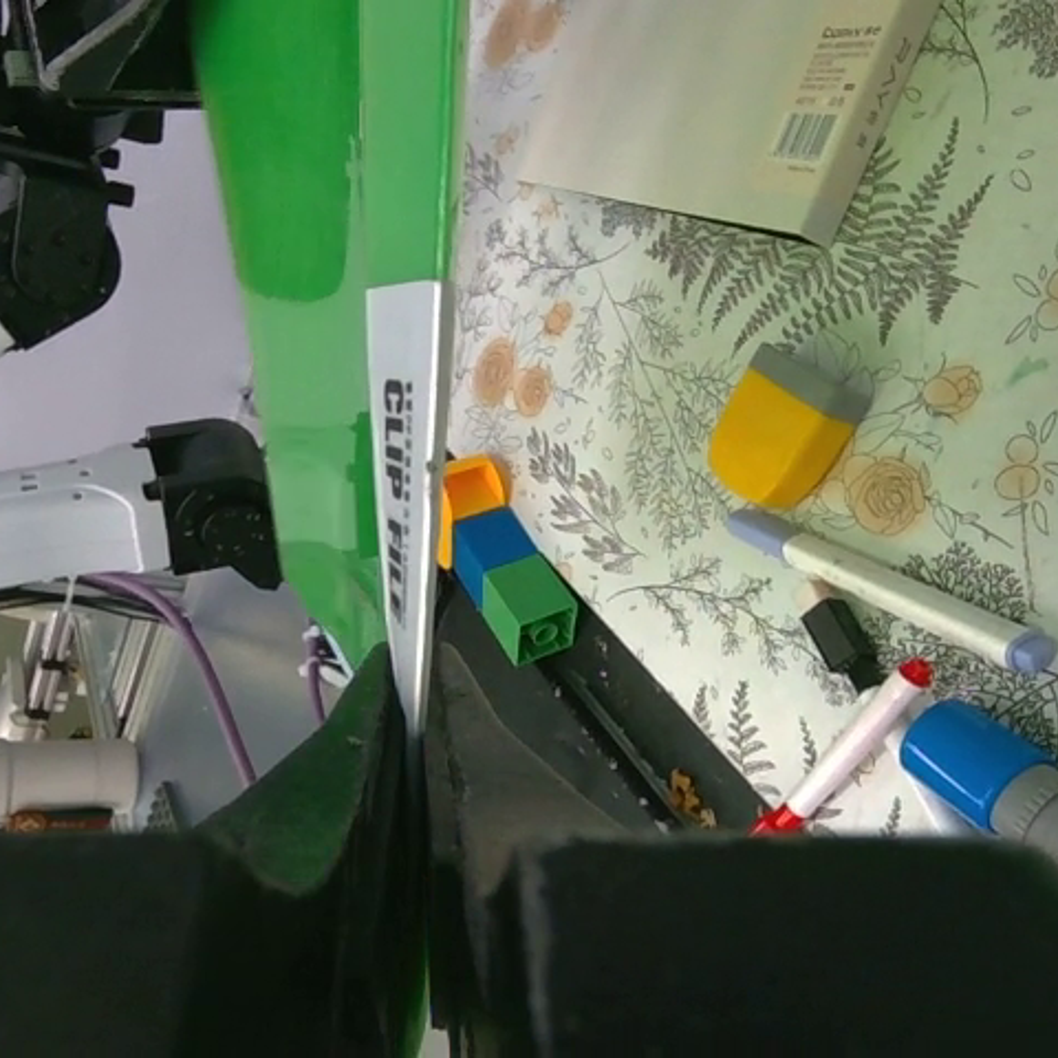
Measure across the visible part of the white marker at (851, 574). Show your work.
Actual span ≈ 12.1 cm
Endpoints: (727, 521), (1050, 661)
Span in the image = sqrt((1050 - 727)^2 + (661 - 521)^2) = 352 px
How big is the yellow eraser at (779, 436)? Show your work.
Actual span ≈ 5.1 cm
Endpoints: (746, 499), (816, 369)
Span in the image = sqrt((816 - 746)^2 + (499 - 369)^2) = 148 px
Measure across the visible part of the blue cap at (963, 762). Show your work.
Actual span ≈ 2.6 cm
Endpoints: (939, 795), (996, 721)
Span in the image = sqrt((996 - 939)^2 + (795 - 721)^2) = 93 px
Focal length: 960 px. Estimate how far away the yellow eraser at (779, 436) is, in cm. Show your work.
Distance from the camera = focal length * actual span / span in the image = 960 * 5.1 / 148 = 33.1 cm
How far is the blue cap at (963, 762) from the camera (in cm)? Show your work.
Distance from the camera = focal length * actual span / span in the image = 960 * 2.6 / 93 = 26.8 cm
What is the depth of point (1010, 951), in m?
0.03
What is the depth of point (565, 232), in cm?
49.9
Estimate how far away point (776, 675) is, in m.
0.35
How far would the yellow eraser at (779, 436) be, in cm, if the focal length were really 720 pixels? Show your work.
Distance from the camera = focal length * actual span / span in the image = 720 * 5.1 / 148 = 24.8 cm
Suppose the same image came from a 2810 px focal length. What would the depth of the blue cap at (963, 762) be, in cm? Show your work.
Distance from the camera = focal length * actual span / span in the image = 2810 * 2.6 / 93 = 78.6 cm
